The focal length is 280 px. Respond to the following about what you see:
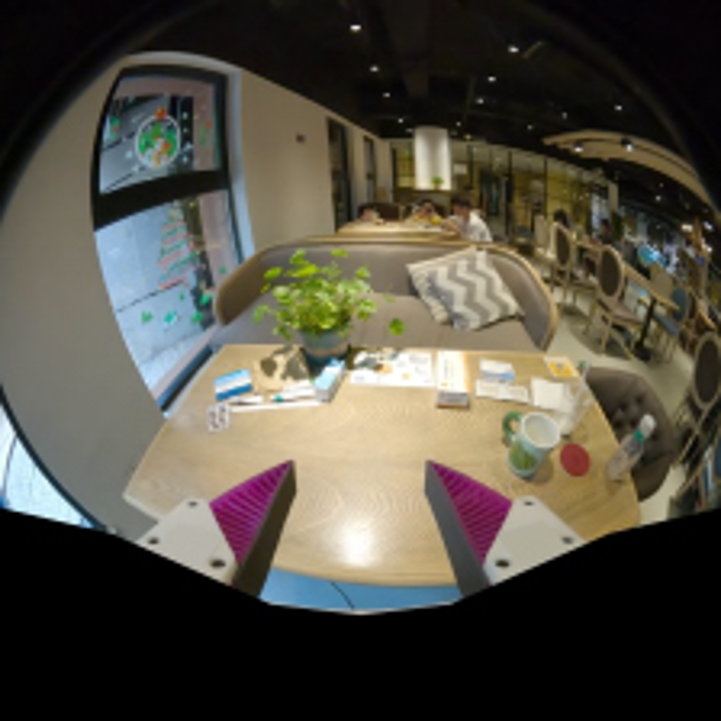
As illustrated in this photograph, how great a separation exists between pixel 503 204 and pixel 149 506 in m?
6.782

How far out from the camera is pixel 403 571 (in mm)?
332

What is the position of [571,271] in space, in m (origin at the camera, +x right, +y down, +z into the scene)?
(2.274, -0.947, 2.283)

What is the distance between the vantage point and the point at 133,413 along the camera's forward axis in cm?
82.7

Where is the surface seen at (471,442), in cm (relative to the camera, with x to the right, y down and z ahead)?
(22.7, 17.0, 52.9)

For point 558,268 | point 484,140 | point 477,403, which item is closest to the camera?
point 477,403

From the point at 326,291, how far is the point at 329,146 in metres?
3.691

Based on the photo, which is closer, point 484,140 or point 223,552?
point 223,552

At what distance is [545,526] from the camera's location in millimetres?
73

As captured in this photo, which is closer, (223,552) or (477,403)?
(223,552)

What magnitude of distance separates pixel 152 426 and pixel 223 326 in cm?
66.9

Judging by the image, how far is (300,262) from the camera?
0.630m

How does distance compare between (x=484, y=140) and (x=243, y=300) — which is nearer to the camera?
(x=243, y=300)

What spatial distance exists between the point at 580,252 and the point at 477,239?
2.360m

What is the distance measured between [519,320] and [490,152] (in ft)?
18.016

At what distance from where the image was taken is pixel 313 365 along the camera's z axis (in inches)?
29.11

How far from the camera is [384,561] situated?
0.349 meters

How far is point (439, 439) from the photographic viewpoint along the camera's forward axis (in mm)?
545

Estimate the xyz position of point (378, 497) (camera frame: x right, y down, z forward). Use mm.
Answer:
(30, 240, 449)

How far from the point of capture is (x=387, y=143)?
4.808 m

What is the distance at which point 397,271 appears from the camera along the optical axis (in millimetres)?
1568

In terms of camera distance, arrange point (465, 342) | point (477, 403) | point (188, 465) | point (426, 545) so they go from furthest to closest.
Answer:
point (465, 342), point (477, 403), point (188, 465), point (426, 545)

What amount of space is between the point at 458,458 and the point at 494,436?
10.3 cm
